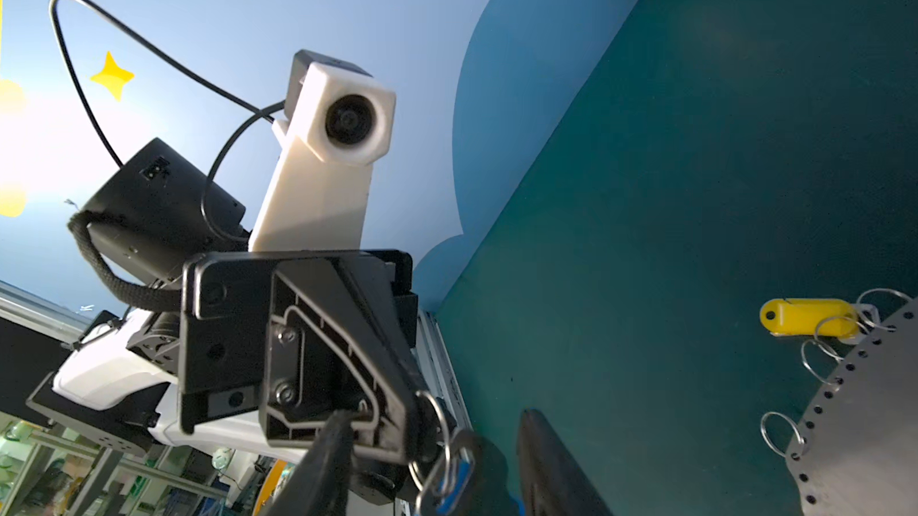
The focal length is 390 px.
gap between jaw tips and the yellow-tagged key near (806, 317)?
284mm

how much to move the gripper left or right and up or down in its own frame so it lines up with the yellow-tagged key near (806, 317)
right 241mm and down 81mm

